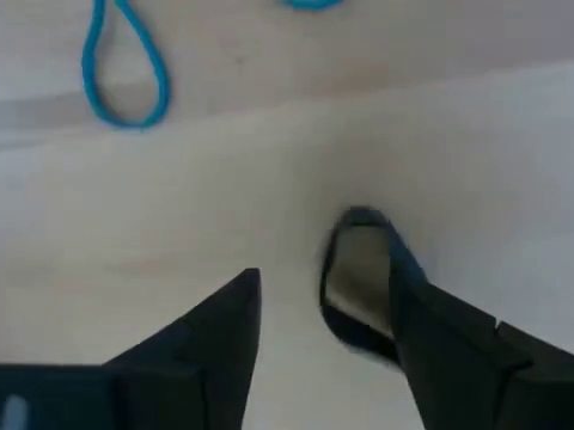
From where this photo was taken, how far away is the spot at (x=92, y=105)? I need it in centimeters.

12.1

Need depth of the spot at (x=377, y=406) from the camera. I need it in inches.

5.6

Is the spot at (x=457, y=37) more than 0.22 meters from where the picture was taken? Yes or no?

No

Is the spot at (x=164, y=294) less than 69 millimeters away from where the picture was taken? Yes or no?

No

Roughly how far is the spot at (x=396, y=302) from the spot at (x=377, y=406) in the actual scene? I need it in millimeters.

66

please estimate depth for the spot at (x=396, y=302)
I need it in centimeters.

9.8

